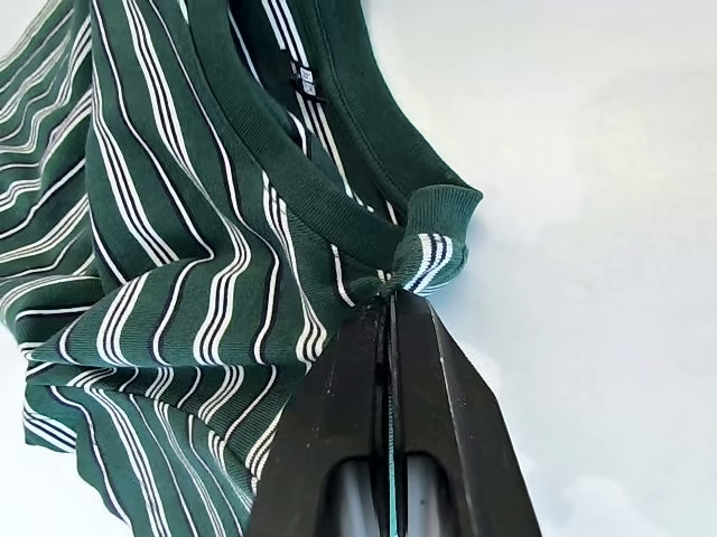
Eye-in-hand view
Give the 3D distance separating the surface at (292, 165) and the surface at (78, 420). Somewhere around 16.5 centimetres.
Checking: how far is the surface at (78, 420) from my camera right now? 16.7 centimetres or so.
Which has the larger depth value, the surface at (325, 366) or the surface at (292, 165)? The surface at (292, 165) is further.
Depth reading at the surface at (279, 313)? Its depth is about 12.2 centimetres.
